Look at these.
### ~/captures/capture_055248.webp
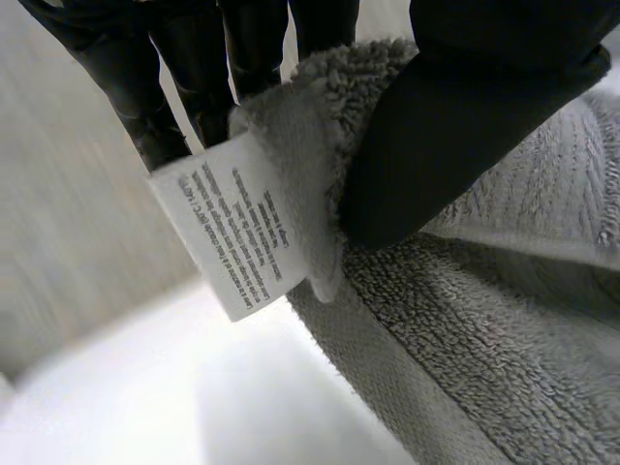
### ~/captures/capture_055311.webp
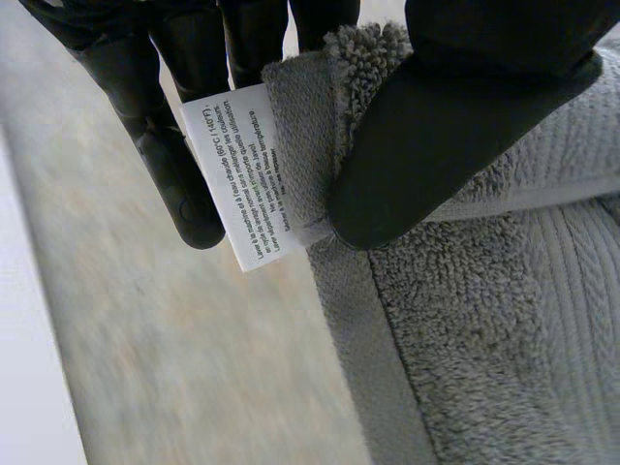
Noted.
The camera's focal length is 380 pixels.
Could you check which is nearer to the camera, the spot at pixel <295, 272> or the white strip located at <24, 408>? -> white strip located at <24, 408>
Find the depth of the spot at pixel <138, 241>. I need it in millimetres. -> 559
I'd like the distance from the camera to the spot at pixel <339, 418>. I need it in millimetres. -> 527
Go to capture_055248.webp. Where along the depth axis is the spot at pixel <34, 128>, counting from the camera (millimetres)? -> 470
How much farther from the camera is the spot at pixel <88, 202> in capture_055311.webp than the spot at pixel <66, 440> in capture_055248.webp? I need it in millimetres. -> 215
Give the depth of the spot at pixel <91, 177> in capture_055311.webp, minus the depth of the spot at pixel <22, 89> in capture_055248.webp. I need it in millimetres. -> 114
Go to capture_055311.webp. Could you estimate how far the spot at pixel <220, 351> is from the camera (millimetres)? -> 537
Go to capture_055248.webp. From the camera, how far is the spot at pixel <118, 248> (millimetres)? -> 539
